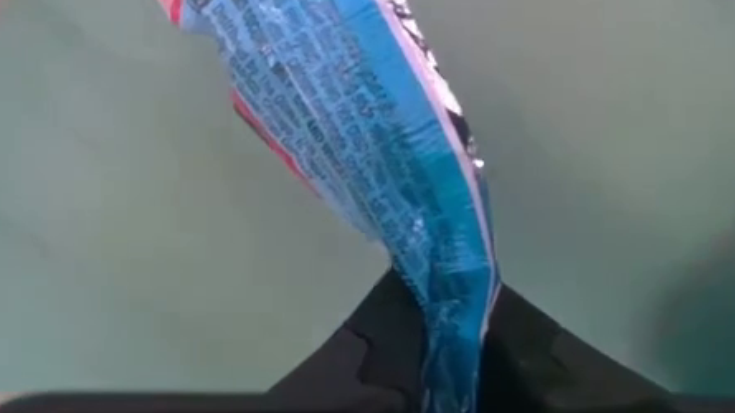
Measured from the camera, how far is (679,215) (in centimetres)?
12.8

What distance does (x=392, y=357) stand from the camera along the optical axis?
63 mm

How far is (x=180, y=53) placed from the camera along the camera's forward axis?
4.63 inches

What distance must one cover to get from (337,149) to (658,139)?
88 millimetres

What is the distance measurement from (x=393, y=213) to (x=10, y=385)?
13.1 cm

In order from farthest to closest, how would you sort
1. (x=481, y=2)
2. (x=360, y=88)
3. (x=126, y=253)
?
1. (x=126, y=253)
2. (x=481, y=2)
3. (x=360, y=88)

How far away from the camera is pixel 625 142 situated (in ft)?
0.400

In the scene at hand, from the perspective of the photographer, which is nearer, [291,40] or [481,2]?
[291,40]

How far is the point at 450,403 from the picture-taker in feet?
0.245

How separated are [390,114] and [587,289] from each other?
9.0cm

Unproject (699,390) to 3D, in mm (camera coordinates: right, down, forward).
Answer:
(91, 50, 143)

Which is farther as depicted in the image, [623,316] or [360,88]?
[623,316]

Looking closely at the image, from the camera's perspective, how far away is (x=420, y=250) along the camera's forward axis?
0.072m

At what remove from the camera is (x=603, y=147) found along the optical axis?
0.122 metres

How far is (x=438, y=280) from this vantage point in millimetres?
72

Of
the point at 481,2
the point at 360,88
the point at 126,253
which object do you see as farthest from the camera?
the point at 126,253

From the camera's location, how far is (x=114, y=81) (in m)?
0.120

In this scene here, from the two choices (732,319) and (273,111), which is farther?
(732,319)

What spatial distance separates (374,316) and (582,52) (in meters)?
0.080

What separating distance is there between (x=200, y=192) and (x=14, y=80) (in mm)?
47

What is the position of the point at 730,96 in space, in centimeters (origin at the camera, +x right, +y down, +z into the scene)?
(8.4, -2.5, 11.8)

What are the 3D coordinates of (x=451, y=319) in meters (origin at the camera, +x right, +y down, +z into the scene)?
(0.012, 0.015, 0.073)
